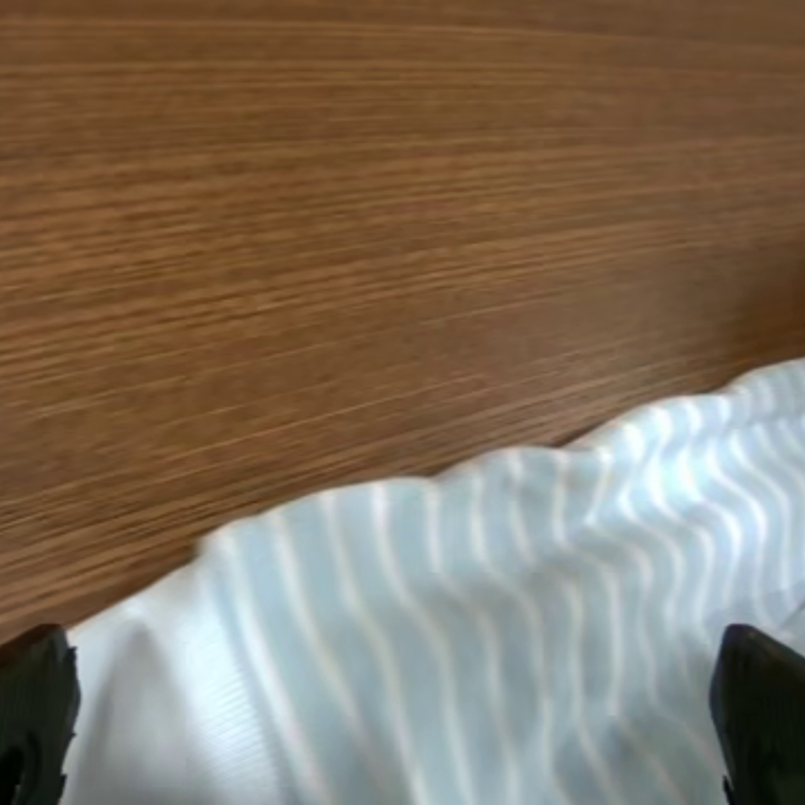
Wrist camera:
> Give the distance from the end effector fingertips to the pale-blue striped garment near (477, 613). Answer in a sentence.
The Euclidean distance from the gripper fingertips to the pale-blue striped garment is 5.1 centimeters.
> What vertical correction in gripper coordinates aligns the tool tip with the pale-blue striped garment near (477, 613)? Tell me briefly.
It's 2.8 centimeters down.
